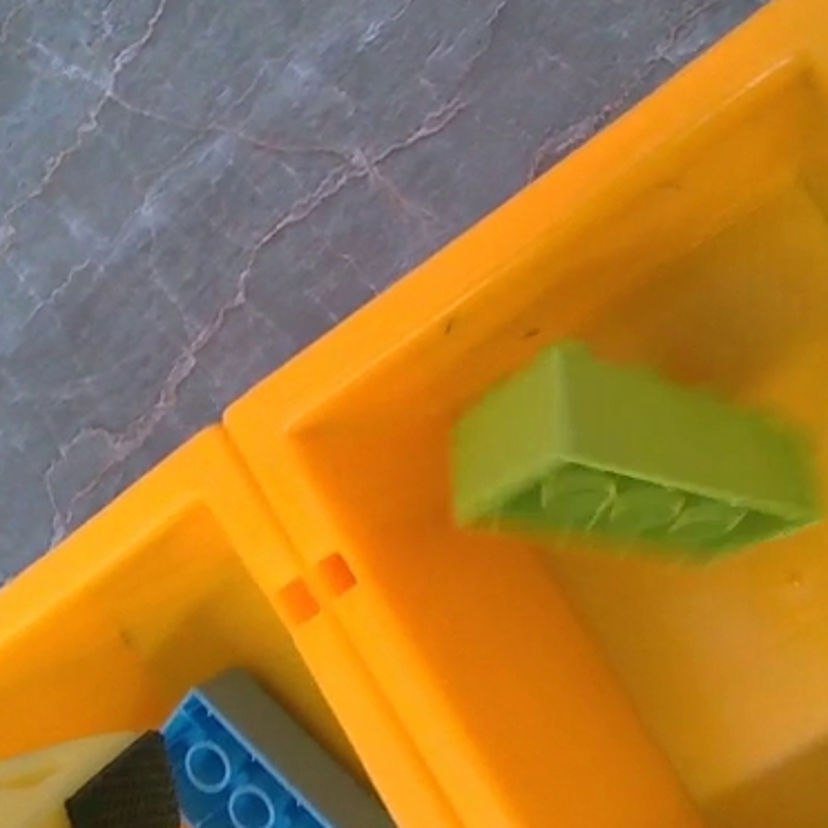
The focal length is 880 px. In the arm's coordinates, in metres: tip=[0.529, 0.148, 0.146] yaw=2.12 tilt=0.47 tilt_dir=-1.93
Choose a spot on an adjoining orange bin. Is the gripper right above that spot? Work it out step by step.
Adjoining orange bin: at (675, 753)
Going straight down, the gripper lands at: (693, 551)
Gap right in the image ≈ -0.004 m
Gap up in the image ≈ -0.050 m
Image right, in the arm's axes = (cos(yaw), sin(yaw)) = (cos(2.12), sin(2.12)) = (-0.522, 0.853)
Image up, in the arm's axes = (-sin(yaw), cos(yaw)) = (-0.853, -0.522)
Move = gap right · image right + gap up · image up = -0.004 · (-0.522, 0.853) + (-0.050) · (-0.853, -0.522) = (0.045, 0.023) m
Target = tip + move = (0.529, 0.148) + (0.045, 0.023) = (0.574, 0.171) m
Distance to move = √(0.045² + 0.023²) = 0.051 m
Lined up (within 0.02 m)? 0.051 ≥ 0.02, so no
